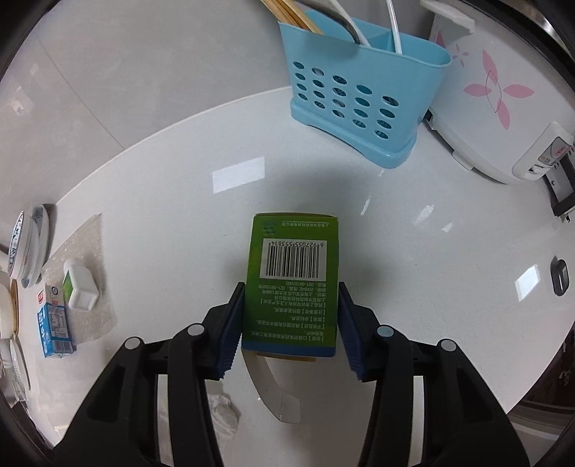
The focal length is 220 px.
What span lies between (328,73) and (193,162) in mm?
189

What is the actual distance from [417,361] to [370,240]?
0.14 metres

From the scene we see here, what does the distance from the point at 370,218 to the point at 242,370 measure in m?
0.19

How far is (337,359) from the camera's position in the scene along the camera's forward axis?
16.5 cm

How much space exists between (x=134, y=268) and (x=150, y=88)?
0.788 feet

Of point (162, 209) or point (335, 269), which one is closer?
point (335, 269)

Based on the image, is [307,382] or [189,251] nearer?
[307,382]

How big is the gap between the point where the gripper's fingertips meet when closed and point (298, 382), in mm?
97

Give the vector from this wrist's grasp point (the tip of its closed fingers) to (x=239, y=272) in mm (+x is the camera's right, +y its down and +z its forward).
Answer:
(-50, -1, 70)

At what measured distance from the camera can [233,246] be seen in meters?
0.21

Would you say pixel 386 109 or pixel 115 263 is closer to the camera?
pixel 386 109

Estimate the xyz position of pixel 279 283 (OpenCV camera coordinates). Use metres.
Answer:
(-0.007, 0.024, 0.106)

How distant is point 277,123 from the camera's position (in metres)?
0.26

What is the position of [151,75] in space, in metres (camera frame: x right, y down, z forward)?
(-0.186, -0.209, 0.190)

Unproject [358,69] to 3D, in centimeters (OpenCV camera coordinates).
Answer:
(5.3, -13.5, 13.9)

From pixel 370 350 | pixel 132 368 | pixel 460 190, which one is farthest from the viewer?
pixel 460 190

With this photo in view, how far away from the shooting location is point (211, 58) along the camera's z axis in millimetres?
204

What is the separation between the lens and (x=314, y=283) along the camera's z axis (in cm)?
10.5

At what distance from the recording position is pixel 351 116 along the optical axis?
195 mm

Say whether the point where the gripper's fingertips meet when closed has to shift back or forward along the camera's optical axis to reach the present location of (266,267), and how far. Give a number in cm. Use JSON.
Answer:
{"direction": "back", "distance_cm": 1.9}

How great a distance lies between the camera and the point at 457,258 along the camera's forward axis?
182mm

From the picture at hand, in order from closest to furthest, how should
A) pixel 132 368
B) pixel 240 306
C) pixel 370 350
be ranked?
pixel 132 368
pixel 370 350
pixel 240 306

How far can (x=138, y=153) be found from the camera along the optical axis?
274 millimetres

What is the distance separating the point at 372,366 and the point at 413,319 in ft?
0.46

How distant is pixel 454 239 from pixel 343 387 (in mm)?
184

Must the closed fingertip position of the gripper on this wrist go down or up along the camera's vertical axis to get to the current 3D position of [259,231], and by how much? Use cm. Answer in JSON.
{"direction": "up", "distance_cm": 3.8}

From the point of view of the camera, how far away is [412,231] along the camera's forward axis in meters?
0.20
